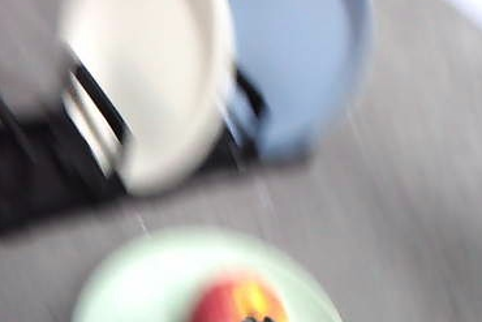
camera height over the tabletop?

~382mm.

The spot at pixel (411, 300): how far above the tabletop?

~0mm.

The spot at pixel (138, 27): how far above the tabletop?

~103mm.

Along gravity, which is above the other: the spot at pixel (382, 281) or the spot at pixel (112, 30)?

The spot at pixel (112, 30).

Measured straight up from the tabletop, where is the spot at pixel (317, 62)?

~101mm.

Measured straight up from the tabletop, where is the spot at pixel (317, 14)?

~129mm.

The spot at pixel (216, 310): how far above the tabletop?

~67mm.

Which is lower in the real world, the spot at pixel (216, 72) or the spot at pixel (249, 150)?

The spot at pixel (249, 150).

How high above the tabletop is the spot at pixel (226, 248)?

~19mm.

